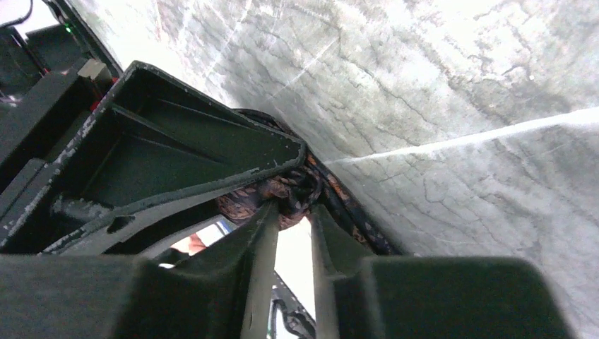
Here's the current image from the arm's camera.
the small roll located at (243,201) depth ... 14.6 cm.
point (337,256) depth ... 8.1 cm.
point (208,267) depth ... 7.1 cm.
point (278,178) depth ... 14.4 cm.
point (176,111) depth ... 14.0 cm.
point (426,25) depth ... 7.4 cm.
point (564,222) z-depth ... 7.5 cm.
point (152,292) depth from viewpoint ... 4.3 cm.
